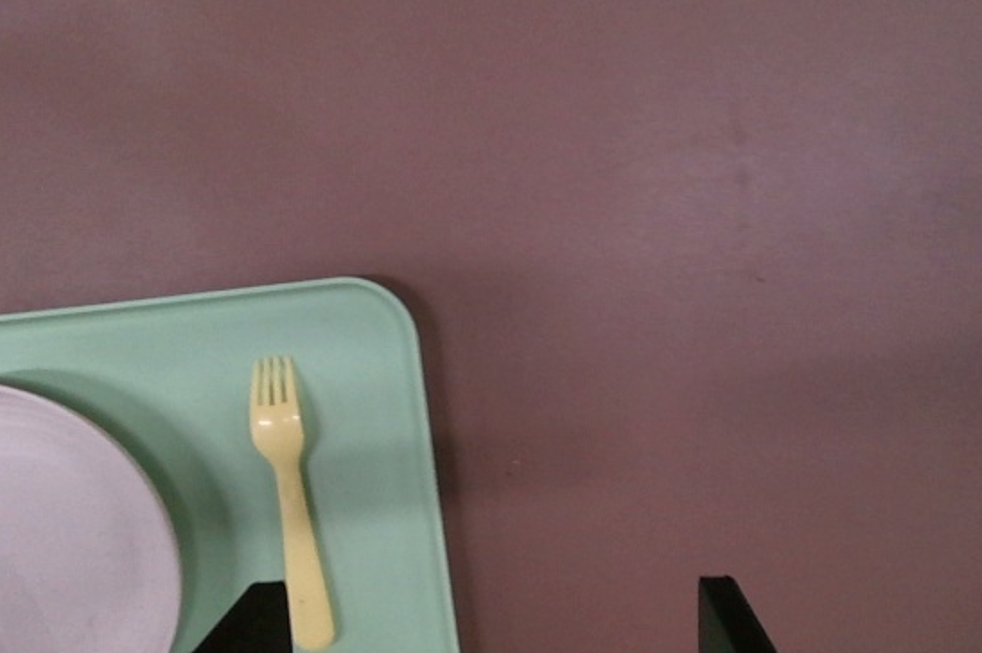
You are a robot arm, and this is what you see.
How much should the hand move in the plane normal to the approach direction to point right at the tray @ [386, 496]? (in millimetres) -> Left: 68 millimetres, down: 47 millimetres.
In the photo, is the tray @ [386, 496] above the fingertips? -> Yes.
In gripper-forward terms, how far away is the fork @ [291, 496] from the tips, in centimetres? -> About 19.5 centimetres.
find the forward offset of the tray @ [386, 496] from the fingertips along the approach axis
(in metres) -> About 0.197 metres.
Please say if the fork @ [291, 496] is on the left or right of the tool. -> Left.
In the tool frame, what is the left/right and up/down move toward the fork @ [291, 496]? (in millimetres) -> Left: 118 millimetres, down: 46 millimetres.
